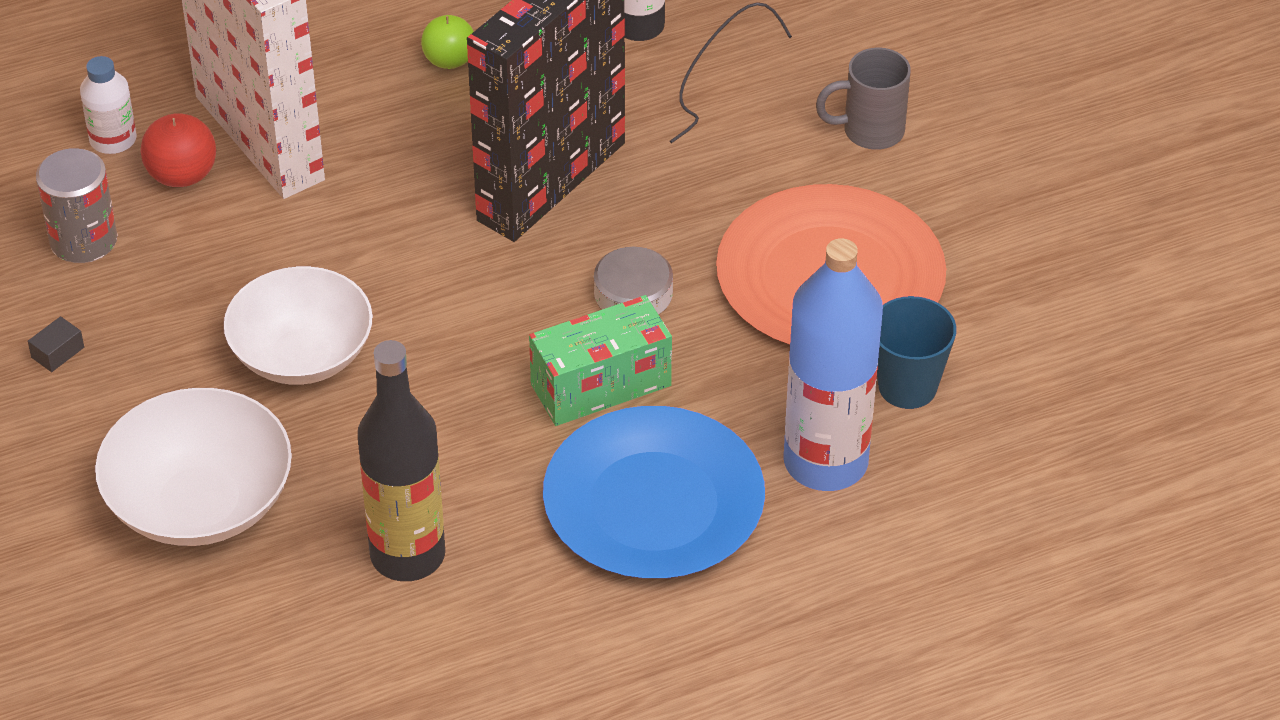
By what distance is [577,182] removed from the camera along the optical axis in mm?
3377

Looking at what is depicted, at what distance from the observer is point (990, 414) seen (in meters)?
3.162

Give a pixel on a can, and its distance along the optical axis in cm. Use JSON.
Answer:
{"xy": [633, 278], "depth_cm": 324.1}

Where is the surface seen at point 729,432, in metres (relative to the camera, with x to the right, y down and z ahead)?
(0.092, 0.075, 3.117)

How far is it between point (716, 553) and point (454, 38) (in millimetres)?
775

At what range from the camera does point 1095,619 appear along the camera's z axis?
2.986 metres

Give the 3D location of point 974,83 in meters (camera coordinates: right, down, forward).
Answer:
(0.386, -0.319, 3.494)

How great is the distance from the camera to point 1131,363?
3209mm

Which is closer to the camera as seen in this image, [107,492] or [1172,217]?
[107,492]

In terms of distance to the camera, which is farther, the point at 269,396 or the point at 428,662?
the point at 269,396

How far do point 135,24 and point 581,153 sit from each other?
1.936 feet

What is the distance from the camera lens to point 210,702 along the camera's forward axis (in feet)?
9.571

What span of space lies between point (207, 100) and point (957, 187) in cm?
85.5

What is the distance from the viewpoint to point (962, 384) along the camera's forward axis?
318.9 centimetres

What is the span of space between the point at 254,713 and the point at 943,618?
2.229 ft

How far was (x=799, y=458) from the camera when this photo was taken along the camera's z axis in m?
3.072

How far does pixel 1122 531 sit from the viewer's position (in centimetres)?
305.9

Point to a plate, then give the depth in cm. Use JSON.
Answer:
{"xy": [654, 491], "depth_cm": 308.7}

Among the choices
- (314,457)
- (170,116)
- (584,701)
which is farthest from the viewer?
(170,116)
